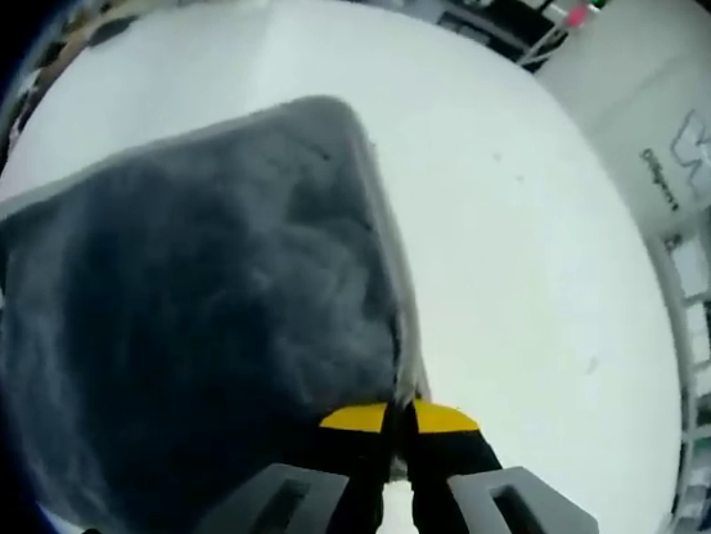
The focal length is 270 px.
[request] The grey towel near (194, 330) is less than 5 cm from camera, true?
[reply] Nope
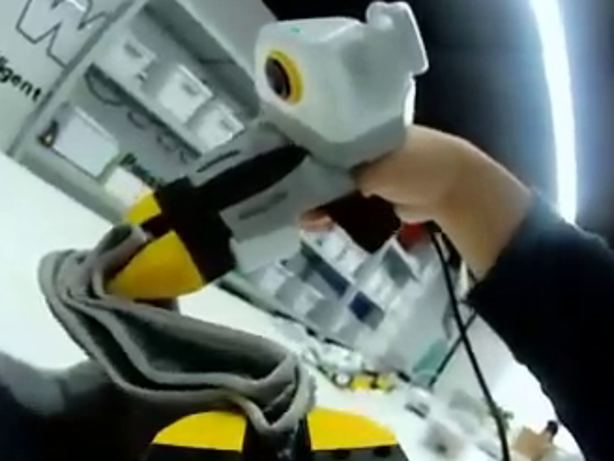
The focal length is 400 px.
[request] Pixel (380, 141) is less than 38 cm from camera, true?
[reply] Yep
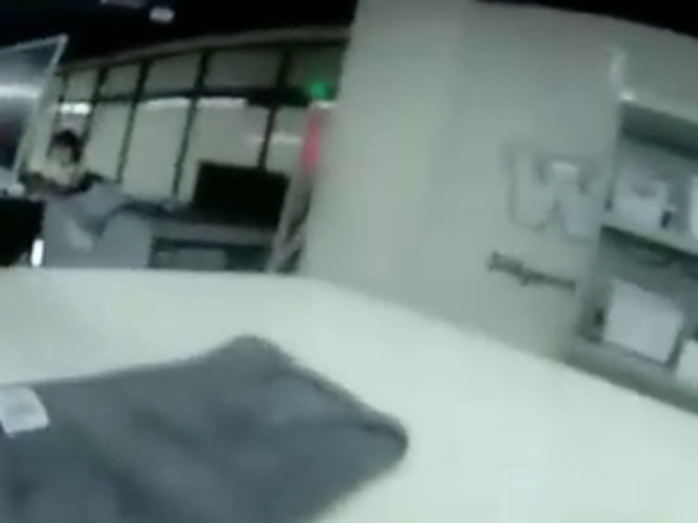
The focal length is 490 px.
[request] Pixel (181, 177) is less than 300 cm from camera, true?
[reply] Nope
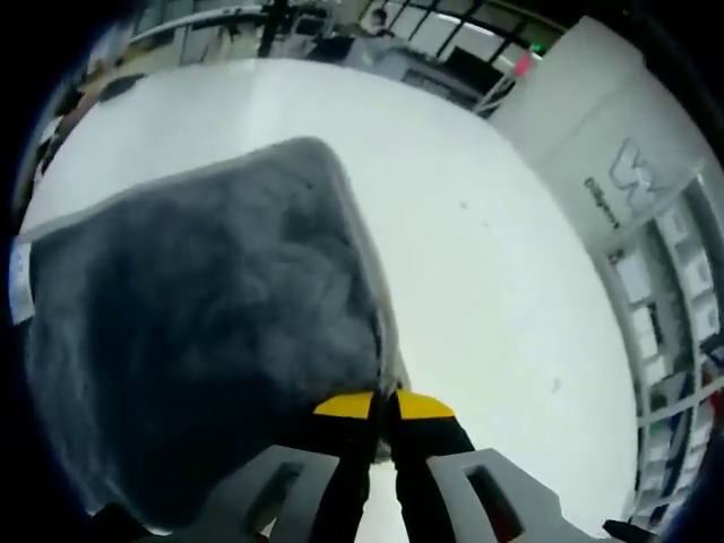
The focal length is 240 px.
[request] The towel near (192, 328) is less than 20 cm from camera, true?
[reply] Yep
